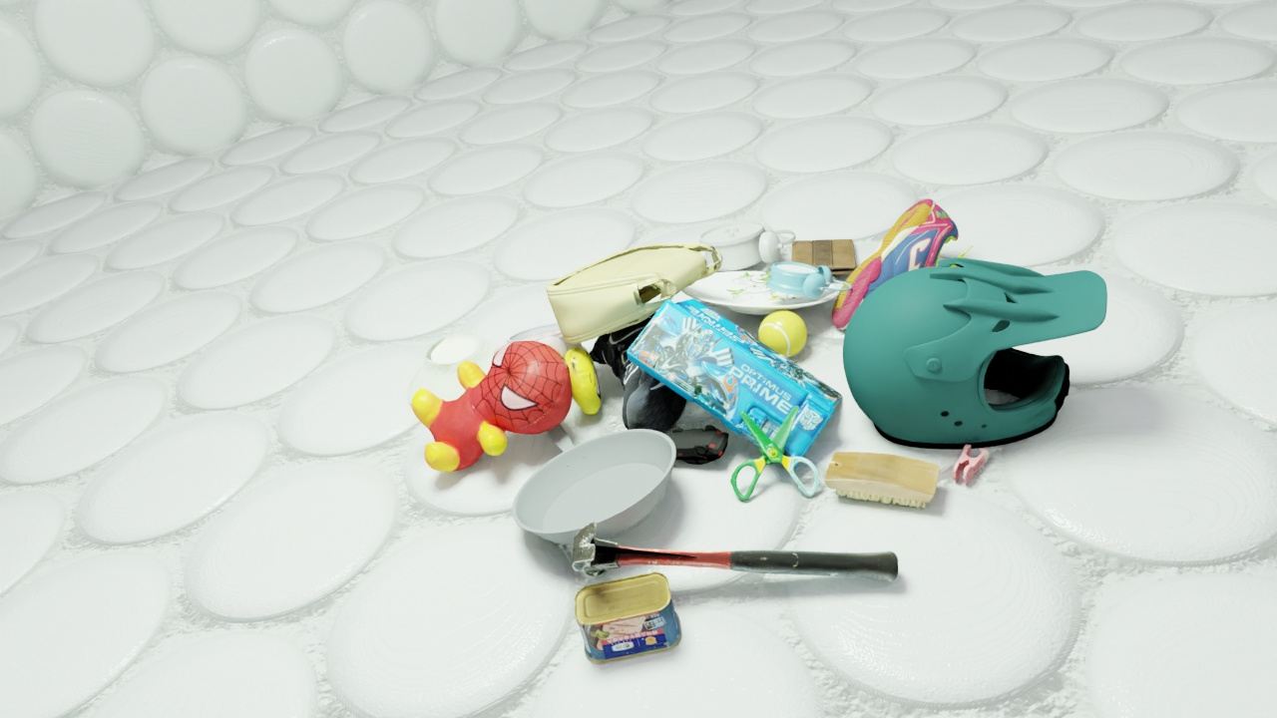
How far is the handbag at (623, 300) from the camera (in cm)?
124.8
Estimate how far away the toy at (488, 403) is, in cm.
117.7
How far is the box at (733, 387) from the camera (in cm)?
112.1
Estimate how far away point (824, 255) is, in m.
1.417
